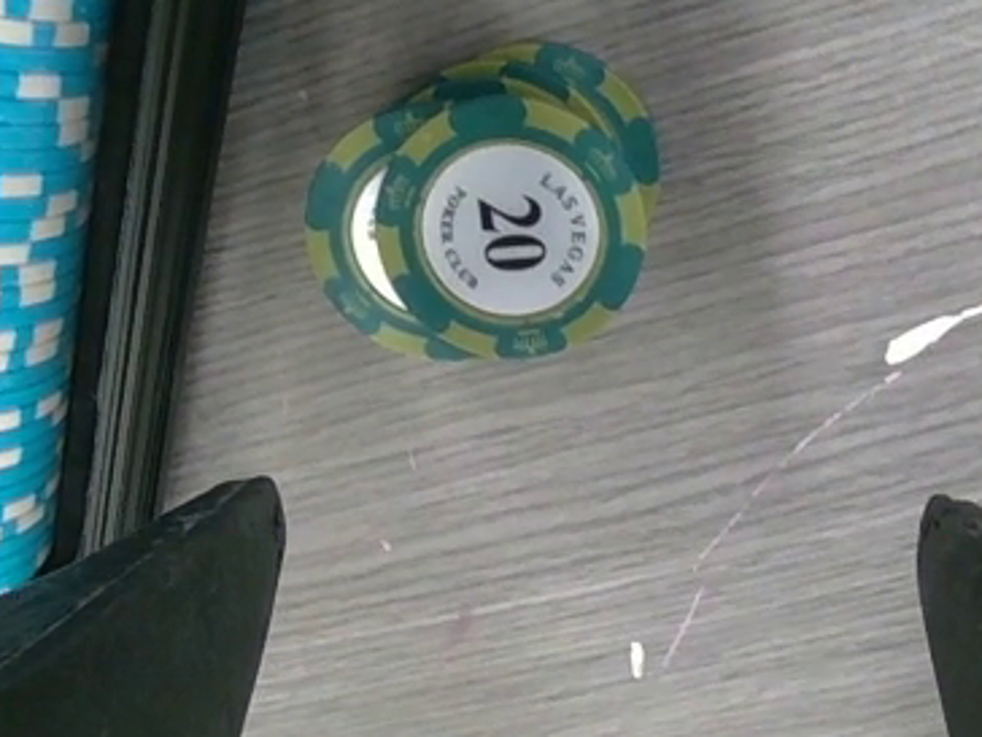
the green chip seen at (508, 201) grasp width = 0.04 m
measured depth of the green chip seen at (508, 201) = 0.17 m
